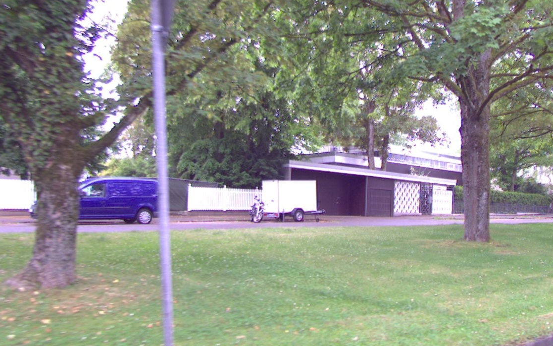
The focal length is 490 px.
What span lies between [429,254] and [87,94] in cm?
824

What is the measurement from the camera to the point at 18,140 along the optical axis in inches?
267

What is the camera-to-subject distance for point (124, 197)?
65.1 ft

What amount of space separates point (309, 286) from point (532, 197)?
52653 mm

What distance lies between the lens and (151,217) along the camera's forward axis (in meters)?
20.5

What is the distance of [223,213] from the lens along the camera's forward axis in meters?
28.1

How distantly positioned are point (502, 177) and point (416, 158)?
42.5ft

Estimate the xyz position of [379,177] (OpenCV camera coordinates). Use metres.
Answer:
(7.81, 0.35, 36.63)

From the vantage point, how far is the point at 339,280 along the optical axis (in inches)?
330

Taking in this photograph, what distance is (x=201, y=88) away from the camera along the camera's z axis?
6077 millimetres

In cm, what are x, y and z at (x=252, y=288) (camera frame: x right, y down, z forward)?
(-35, 165, 727)

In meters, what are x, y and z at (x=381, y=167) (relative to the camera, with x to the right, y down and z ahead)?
(8.88, -0.48, 40.93)

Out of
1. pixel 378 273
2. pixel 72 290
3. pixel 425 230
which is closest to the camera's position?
pixel 72 290

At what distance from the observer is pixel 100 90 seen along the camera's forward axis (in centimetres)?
633

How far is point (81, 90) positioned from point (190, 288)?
293cm

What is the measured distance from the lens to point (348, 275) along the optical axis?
8858 millimetres

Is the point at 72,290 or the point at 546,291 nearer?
the point at 72,290

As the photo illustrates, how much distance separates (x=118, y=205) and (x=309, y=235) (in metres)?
8.81

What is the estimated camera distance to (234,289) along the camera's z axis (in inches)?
287

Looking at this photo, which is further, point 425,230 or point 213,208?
point 213,208

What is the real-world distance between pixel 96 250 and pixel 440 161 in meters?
46.5

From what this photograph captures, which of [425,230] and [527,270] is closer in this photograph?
[527,270]

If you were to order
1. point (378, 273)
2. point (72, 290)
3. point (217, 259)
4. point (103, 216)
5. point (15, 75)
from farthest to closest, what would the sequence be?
point (103, 216) > point (217, 259) > point (378, 273) > point (15, 75) > point (72, 290)
